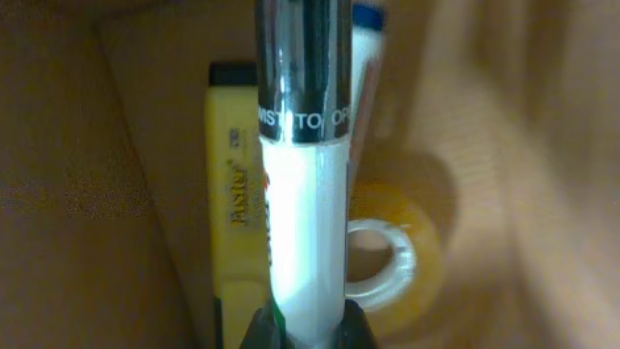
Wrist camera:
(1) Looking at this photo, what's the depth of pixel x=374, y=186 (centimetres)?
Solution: It's 15.9 centimeters away.
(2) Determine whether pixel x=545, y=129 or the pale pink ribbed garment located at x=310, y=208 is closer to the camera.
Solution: I can't answer that: there isn't a pale pink ribbed garment in the photo.
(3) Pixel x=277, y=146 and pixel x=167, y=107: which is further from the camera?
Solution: It's pixel x=167, y=107.
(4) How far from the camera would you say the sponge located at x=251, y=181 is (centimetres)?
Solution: I don't see any sponge in this image.
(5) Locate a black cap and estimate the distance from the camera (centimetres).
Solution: x=304, y=41, 6.0 centimeters
